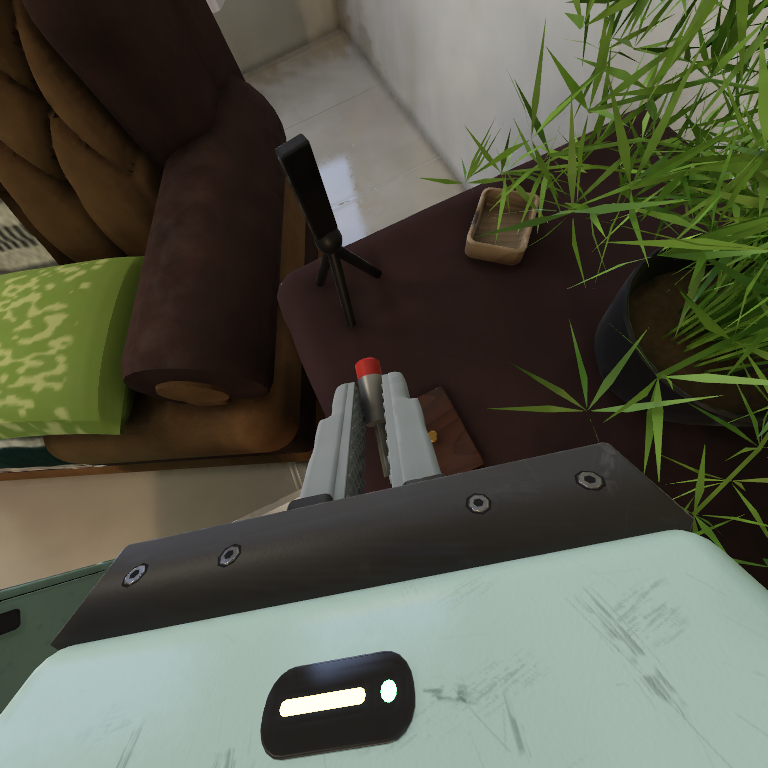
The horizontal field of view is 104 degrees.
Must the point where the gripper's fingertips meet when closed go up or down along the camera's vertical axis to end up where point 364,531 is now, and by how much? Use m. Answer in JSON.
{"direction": "down", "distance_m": 0.023}

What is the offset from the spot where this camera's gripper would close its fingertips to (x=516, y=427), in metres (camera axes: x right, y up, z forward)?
(0.147, -0.041, 0.164)

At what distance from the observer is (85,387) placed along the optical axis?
54.5 centimetres

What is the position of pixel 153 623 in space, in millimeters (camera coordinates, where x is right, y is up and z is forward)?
(-40, -41, 51)

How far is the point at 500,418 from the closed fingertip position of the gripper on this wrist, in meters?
0.216

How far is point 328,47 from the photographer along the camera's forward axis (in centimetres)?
168.1

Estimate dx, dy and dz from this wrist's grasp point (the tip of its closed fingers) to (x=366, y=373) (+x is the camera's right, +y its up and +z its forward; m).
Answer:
(-0.003, 0.011, -0.001)

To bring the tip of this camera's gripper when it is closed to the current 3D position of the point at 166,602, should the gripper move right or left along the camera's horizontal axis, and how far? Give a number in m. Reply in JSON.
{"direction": "left", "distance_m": 0.034}

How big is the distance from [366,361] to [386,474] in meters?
0.057

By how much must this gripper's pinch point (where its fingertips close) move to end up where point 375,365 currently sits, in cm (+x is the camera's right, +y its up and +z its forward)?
(0.1, 1.5, 0.2)

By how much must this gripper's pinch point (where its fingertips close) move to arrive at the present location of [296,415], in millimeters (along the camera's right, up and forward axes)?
(-212, -73, 587)

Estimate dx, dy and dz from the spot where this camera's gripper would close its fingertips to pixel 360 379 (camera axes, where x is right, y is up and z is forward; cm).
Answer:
(-0.7, 0.8, 0.0)

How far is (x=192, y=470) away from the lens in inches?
41.88

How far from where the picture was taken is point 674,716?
0.029 meters

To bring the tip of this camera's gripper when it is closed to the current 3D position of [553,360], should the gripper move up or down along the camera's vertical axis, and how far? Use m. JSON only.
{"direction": "up", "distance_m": 0.032}

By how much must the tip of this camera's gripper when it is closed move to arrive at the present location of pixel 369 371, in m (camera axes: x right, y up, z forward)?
(-0.002, 0.012, -0.001)

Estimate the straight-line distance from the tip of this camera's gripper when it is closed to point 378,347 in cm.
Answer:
21.8

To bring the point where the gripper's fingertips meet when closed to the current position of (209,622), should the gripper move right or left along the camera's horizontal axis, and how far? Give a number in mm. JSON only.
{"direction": "left", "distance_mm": 23}
